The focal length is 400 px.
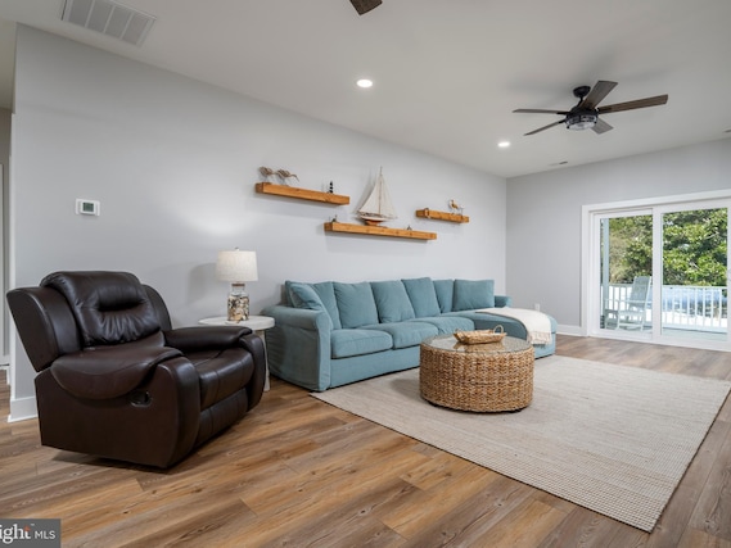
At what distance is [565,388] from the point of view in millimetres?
3332

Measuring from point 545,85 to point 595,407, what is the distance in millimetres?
2724

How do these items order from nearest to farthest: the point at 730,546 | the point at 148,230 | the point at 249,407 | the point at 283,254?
the point at 730,546 → the point at 249,407 → the point at 148,230 → the point at 283,254

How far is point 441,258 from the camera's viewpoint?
5.92 meters

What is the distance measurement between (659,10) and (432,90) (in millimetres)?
1726

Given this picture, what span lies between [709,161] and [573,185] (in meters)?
1.69

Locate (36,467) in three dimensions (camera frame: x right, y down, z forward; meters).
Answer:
(-1.69, 1.00, 2.13)

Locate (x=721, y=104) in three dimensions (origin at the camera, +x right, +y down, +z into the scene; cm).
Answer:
(352, -168, 378)

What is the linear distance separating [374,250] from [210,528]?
3.71 meters

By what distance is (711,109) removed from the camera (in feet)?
12.8

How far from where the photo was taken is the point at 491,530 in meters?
1.56

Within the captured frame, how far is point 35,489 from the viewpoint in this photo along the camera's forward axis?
6.30 feet

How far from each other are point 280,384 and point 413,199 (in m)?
3.07

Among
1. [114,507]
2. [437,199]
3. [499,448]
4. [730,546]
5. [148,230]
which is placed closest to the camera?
[730,546]

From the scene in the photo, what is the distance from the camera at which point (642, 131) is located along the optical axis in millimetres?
4547

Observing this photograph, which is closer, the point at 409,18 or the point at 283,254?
the point at 409,18

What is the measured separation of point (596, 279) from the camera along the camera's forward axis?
19.8 feet

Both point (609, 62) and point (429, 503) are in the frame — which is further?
point (609, 62)

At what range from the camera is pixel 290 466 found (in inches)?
82.7

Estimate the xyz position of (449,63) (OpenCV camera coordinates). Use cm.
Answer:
(67, -168, 315)

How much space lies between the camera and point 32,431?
8.53 feet

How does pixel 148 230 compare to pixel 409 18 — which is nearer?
pixel 409 18

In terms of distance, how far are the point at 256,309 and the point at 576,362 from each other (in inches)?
136
